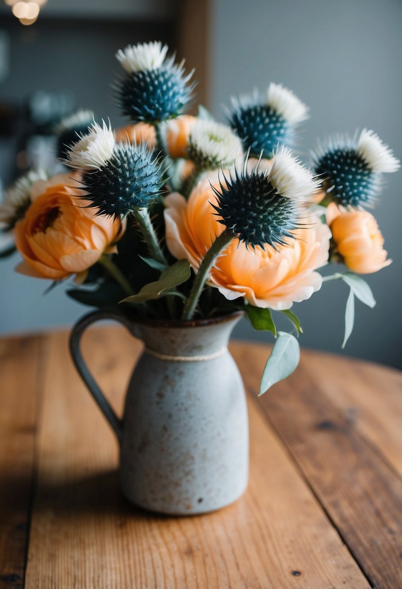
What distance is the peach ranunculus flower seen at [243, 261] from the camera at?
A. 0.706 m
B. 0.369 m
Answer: A
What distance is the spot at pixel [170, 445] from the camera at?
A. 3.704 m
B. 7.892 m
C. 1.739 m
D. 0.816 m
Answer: D
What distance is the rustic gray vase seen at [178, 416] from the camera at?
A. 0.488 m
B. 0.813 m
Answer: B
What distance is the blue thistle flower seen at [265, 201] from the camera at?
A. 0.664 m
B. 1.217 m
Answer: A
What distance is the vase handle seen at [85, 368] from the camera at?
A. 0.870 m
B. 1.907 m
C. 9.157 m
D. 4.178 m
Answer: A
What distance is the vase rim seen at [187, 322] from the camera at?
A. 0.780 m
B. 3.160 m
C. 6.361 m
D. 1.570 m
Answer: A
